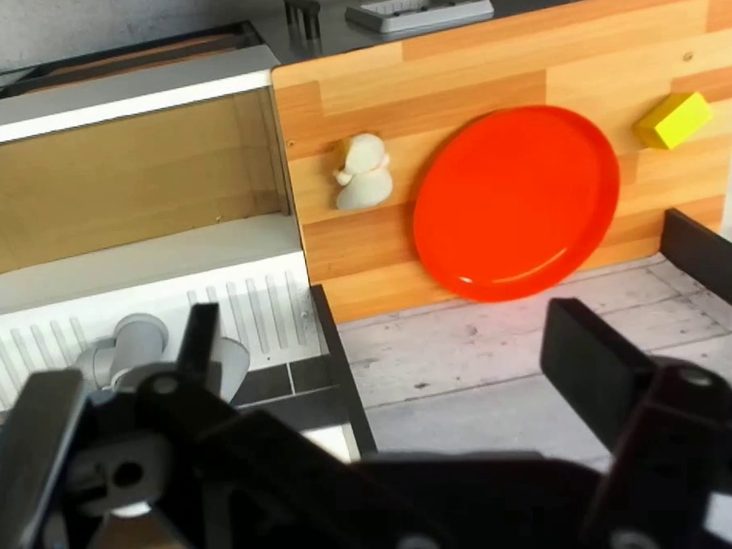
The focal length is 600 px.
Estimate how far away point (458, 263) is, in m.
0.566
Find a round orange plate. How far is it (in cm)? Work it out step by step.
Position in the image: (515, 202)
Edge pixels: (425, 271), (603, 132)
Size in the image = √((603 − 425)² + (271 − 132)²) = 226 px
Physical size ≈ 19.0 cm
Distance from the camera = focal length × physical size ÷ size in the image = 600 × 19.0 ÷ 226 = 50.4 cm
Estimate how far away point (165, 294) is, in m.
0.560
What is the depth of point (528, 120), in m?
0.513
